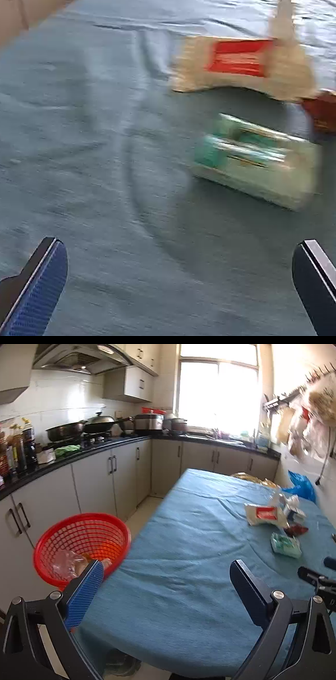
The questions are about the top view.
[INFO] the green tissue pack at x=256, y=163 longest dimension: 8.0 centimetres
[INFO] which farther the dark red wrapper at x=334, y=110 or the red label at x=236, y=68: The red label
